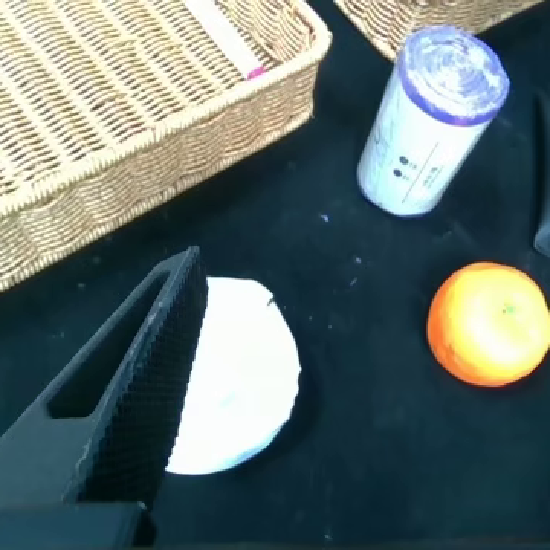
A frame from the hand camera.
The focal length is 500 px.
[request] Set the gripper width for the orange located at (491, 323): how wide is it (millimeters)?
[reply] 72
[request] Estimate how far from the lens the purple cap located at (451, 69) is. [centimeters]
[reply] 26.6
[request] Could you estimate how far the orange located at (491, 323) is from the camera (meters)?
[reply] 0.282
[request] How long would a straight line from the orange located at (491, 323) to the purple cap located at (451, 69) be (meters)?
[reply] 0.142
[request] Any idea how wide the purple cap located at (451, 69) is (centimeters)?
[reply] 6.2
